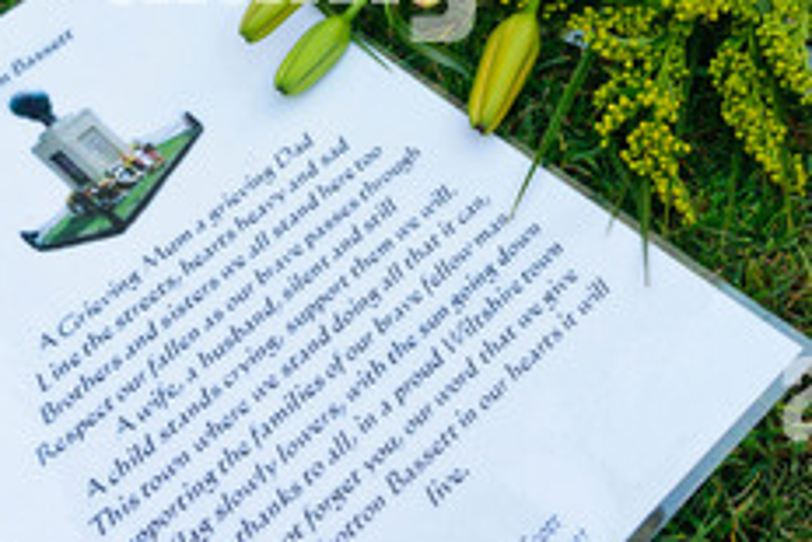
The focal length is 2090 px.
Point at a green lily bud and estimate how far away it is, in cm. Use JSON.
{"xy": [502, 71], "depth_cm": 77.4}
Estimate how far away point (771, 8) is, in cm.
76.7
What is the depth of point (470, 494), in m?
0.69
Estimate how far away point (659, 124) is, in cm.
75.1
